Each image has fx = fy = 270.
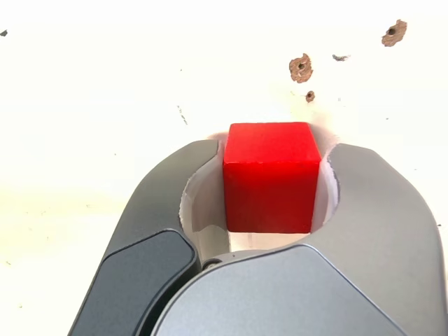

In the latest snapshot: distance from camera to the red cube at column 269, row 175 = 10.4 centimeters
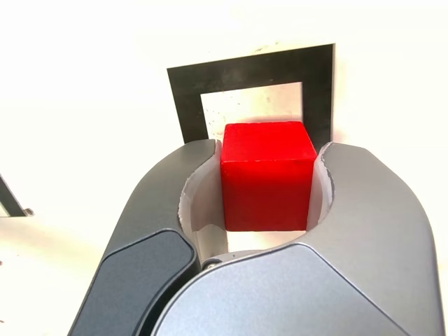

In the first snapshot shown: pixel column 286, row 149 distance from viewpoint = 10.8 centimeters
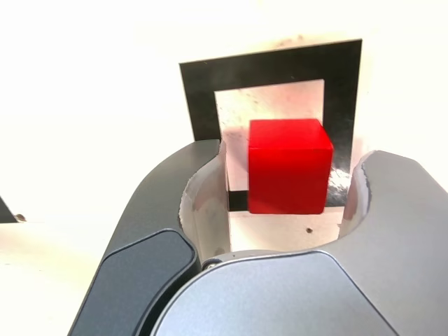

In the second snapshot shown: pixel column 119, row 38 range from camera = 15.8 centimeters
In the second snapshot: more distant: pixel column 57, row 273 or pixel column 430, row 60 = pixel column 57, row 273
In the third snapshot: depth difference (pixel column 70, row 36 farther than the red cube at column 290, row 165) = 2.5 centimeters
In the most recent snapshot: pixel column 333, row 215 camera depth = 18.3 centimeters
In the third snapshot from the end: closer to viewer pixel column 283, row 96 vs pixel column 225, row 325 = pixel column 225, row 325
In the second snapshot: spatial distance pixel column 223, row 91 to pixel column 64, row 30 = 10.1 centimeters
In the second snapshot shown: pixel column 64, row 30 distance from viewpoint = 16.1 centimeters
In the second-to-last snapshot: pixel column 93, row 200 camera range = 22.6 centimeters
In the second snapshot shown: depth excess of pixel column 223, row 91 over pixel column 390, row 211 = 9.4 centimeters
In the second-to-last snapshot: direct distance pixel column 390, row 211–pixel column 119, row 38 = 16.1 centimeters
